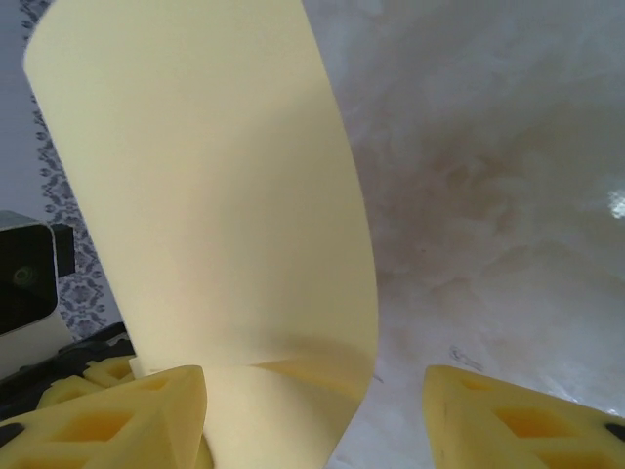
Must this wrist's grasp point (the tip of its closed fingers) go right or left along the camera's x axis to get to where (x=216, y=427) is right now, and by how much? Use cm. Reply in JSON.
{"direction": "left", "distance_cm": 3.0}

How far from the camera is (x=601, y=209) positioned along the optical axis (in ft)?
0.343

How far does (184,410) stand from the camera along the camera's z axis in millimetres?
79

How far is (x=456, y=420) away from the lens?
0.239 feet

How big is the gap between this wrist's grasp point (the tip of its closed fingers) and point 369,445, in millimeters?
120

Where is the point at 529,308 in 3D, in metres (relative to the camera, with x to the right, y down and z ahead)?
(0.070, 0.022, 0.122)

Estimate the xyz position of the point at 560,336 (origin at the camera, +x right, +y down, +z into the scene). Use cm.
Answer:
(7.5, 3.0, 11.6)

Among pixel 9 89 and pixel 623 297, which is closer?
pixel 623 297

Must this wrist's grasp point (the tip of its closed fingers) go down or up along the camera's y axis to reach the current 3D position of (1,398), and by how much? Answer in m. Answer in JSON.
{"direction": "down", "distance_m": 0.019}

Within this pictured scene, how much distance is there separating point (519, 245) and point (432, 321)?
0.154ft

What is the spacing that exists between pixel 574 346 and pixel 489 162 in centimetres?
6.2

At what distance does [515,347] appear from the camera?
127mm

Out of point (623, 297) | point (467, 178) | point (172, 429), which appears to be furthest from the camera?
point (467, 178)

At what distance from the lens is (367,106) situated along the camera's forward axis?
170 mm

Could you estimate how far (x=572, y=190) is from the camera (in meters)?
0.110

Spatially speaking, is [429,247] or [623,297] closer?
[623,297]

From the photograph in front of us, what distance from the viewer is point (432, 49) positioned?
14.1 centimetres

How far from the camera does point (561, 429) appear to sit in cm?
6.5

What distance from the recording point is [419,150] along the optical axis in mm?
150

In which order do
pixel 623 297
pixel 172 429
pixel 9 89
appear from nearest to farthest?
pixel 172 429
pixel 623 297
pixel 9 89

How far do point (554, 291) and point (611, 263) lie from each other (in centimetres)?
1.8

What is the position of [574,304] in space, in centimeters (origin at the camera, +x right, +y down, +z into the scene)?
(7.7, 1.9, 11.2)

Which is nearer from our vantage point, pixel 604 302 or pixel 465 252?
pixel 604 302

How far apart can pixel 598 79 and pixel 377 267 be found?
4.03 inches

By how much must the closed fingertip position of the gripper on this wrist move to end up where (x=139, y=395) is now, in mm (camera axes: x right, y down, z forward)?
(-34, -5, -19)

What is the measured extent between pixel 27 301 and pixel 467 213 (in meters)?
0.166

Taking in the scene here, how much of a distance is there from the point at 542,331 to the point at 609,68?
7.7 centimetres
